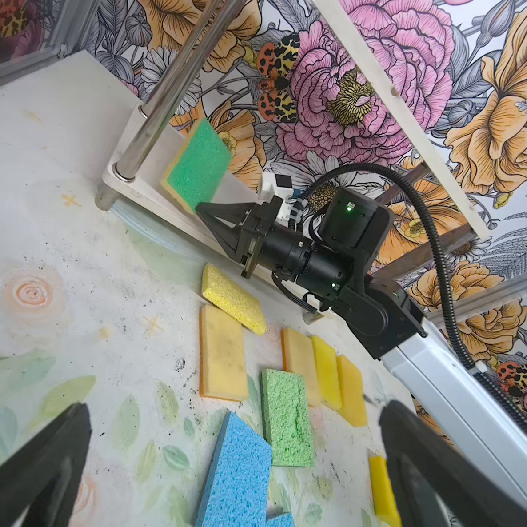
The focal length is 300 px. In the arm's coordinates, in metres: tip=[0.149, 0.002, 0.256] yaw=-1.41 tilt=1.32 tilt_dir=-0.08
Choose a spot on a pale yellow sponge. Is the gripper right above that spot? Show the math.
Pale yellow sponge: at (225, 294)
Spot straight below the gripper: (13, 504)
Error right in the picture ≈ 0.174 m
Error up in the picture ≈ 0.242 m
Picture right, in the arm's axes = (cos(yaw), sin(yaw)) = (cos(-1.41), sin(-1.41)) = (0.160, -0.987)
Picture up, in the arm's axes = (-sin(yaw), cos(yaw)) = (0.987, 0.160)
Move = error right × picture right + error up × picture up = 0.174 × (0.160, -0.987) + 0.242 × (0.987, 0.160) = (0.267, -0.133) m
New position = tip + move = (0.149, 0.002) + (0.267, -0.133) = (0.416, -0.131) m
Distance to move = √(0.267² + (-0.133)²) = 0.298 m
Lined up (within 0.02 m)? 0.298 ≥ 0.02, so no
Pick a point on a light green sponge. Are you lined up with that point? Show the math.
Light green sponge: at (193, 176)
Spot straight below the gripper: (13, 504)
Error right in the picture ≈ 0.042 m
Error up in the picture ≈ 0.312 m
Picture right, in the arm's axes = (cos(yaw), sin(yaw)) = (cos(-1.41), sin(-1.41)) = (0.160, -0.987)
Picture up, in the arm's axes = (-sin(yaw), cos(yaw)) = (0.987, 0.160)
Move = error right × picture right + error up × picture up = 0.042 × (0.160, -0.987) + 0.312 × (0.987, 0.160) = (0.315, 0.008) m
New position = tip + move = (0.149, 0.002) + (0.315, 0.008) = (0.464, 0.010) m
Distance to move = √(0.315² + 0.008²) = 0.315 m
Lined up (within 0.02 m)? 0.315 ≥ 0.02, so no
